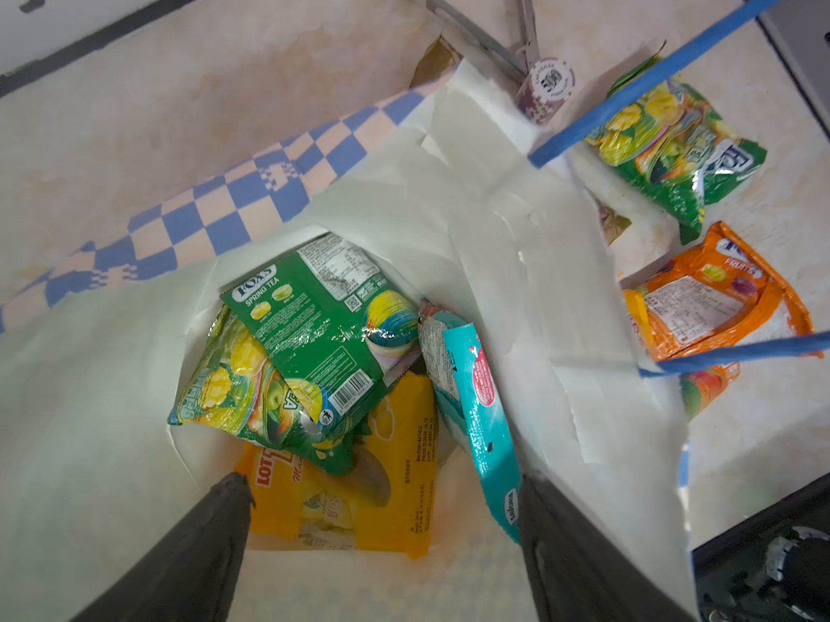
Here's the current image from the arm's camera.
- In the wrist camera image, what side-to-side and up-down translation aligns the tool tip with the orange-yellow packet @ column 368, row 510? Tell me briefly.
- Adjust 0.6 centimetres left and 17.9 centimetres down.
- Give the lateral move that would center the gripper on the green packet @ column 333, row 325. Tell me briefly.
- Just about 3.6 centimetres left.
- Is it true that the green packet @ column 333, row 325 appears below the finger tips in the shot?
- No.
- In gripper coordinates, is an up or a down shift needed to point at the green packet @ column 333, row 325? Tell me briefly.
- It's down in the gripper's frame.
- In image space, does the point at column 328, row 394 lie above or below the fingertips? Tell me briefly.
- The point at column 328, row 394 appears above the fingertips in the frame.
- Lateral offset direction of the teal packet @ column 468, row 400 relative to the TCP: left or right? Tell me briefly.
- right
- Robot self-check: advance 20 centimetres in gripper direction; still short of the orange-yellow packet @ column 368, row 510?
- No.
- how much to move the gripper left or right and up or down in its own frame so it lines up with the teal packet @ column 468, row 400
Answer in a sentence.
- It's 5.1 centimetres right and 4.5 centimetres down in the gripper's frame.
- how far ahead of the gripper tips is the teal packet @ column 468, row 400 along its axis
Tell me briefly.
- Approximately 8.4 centimetres.
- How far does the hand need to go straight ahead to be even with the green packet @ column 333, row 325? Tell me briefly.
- Approximately 19.8 centimetres.
